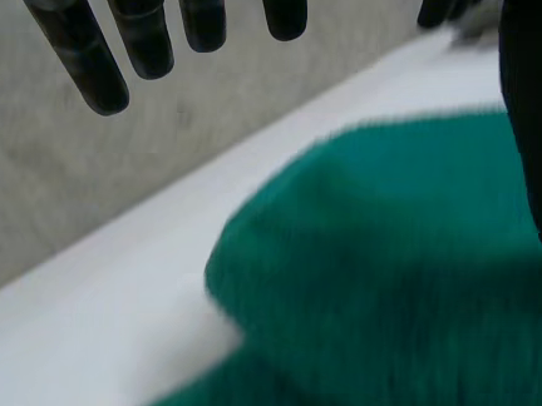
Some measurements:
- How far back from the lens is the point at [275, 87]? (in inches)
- The point at [275, 87] has a depth from the camera of 28.0 inches.
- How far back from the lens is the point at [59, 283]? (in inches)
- The point at [59, 283] has a depth from the camera of 17.7 inches.
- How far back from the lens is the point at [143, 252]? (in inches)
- The point at [143, 252] has a depth from the camera of 16.4 inches.
